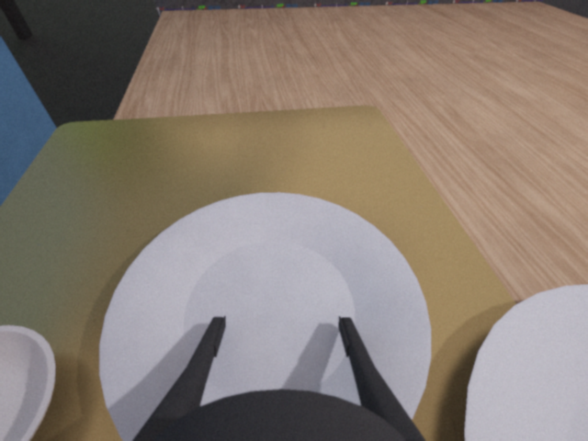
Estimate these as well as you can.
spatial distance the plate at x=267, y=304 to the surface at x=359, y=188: 139 millimetres
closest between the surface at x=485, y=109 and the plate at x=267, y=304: the plate at x=267, y=304
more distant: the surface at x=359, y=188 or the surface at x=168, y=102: the surface at x=168, y=102
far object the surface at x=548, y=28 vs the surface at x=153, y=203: the surface at x=548, y=28
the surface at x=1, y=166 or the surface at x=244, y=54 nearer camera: the surface at x=244, y=54
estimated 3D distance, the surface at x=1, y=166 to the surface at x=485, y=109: 886 millimetres
